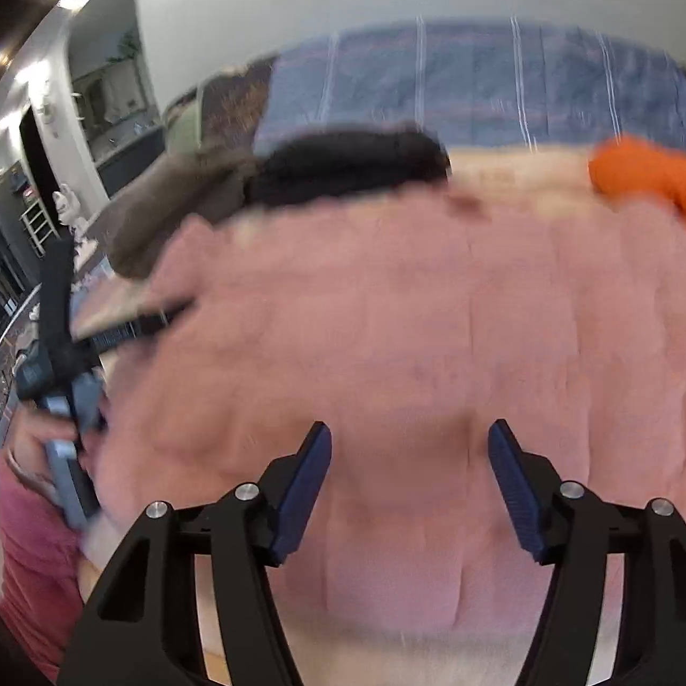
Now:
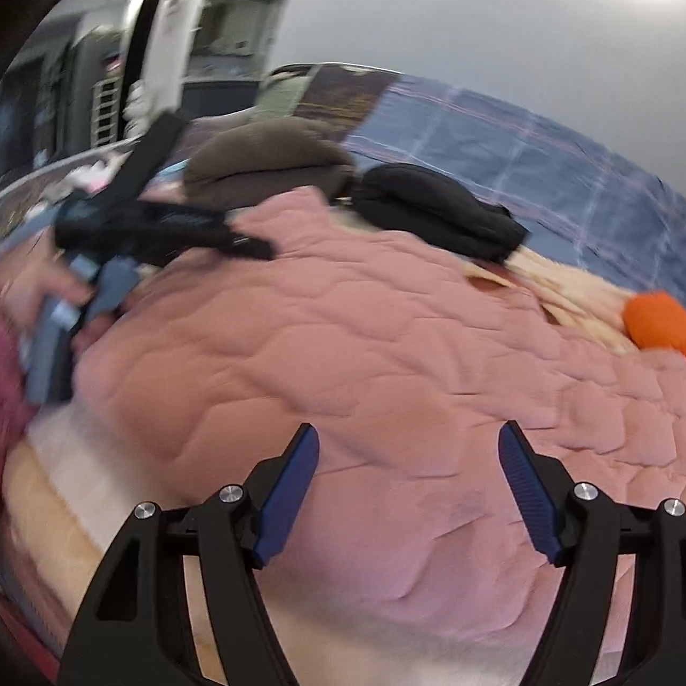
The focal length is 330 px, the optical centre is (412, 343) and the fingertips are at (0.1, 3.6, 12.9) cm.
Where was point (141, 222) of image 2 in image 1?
[77, 354]
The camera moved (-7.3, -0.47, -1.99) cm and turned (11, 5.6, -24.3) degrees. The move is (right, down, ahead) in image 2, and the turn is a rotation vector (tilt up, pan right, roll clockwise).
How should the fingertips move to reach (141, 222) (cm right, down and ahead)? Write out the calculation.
In image 1: (77, 354)
Lens distortion: too large to triangulate
Depth ≈ 12.2 cm
Right of the camera ≈ -14.5 cm
Down from the camera ≈ -6.5 cm
From the fingertips = (right, down, depth) − fingertips = (-14.5, -6.5, 12.2) − (0.1, 3.6, 12.9) = (-14.6, -10.1, -0.7) cm
Is that point where the fingertips would close? no
